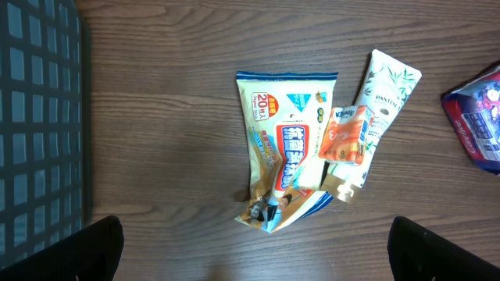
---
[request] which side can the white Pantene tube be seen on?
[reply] Right
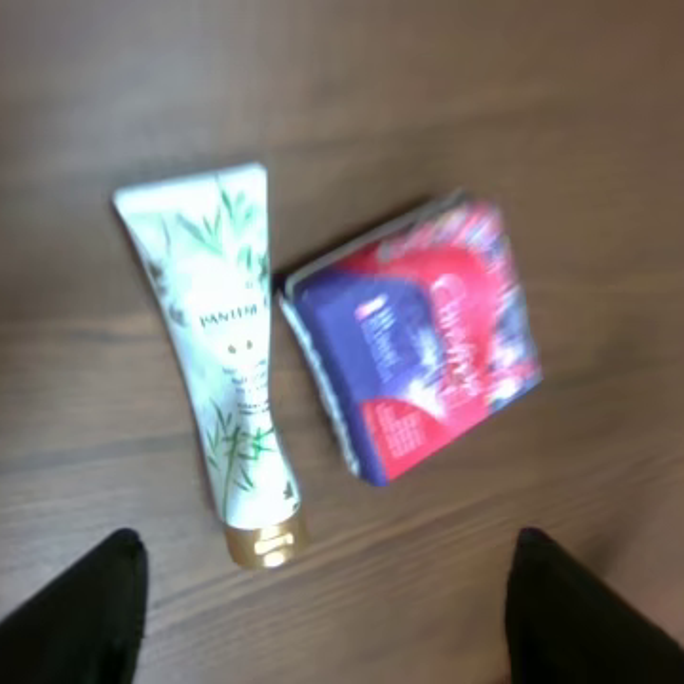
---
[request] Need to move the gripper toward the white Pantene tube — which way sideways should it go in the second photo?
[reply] Left
